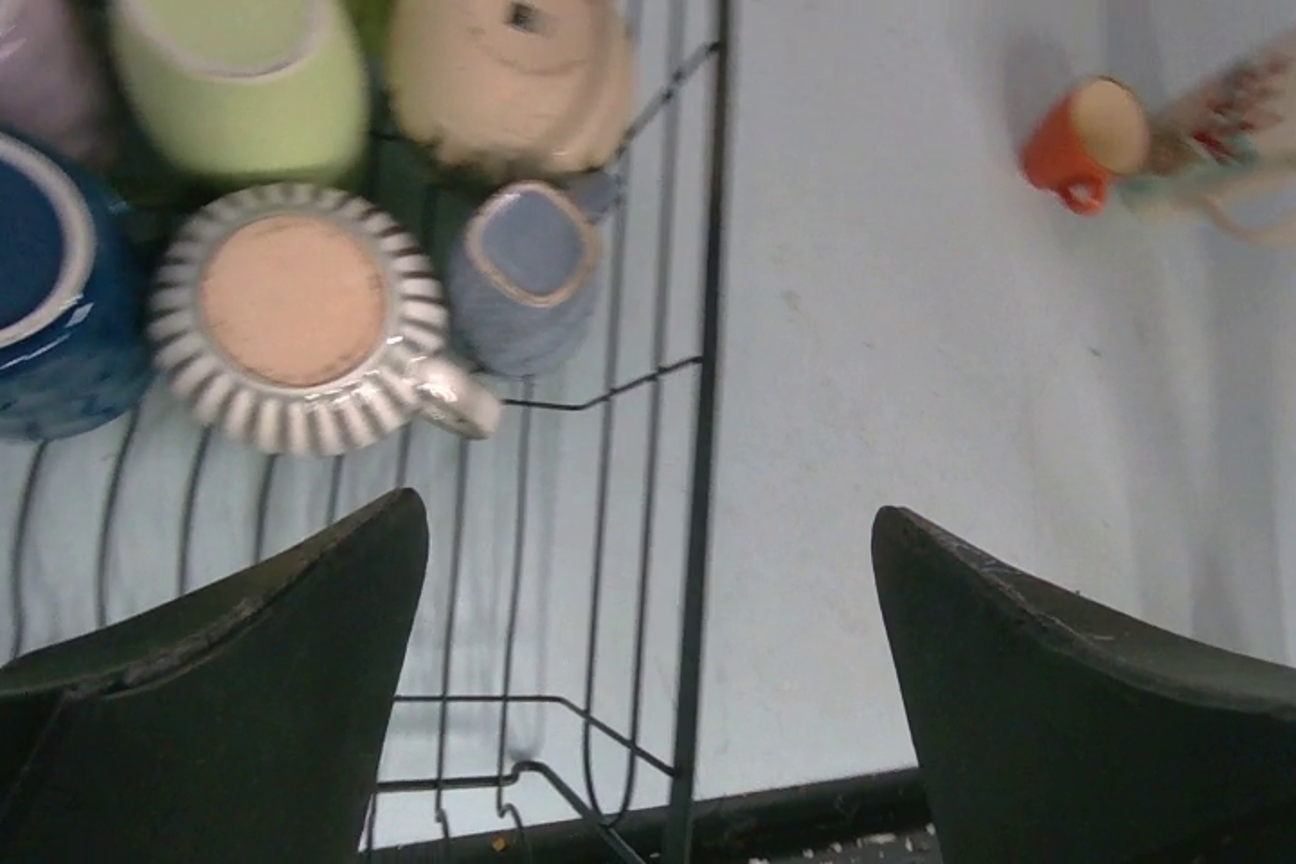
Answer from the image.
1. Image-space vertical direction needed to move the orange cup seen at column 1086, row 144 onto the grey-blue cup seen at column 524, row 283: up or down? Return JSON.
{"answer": "down"}
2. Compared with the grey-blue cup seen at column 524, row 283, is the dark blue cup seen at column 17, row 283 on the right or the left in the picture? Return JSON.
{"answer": "left"}
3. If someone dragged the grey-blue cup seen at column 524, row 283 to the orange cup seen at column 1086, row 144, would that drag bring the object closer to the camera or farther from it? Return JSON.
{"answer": "farther"}
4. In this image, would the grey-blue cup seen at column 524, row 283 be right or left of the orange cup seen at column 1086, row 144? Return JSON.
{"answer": "left"}
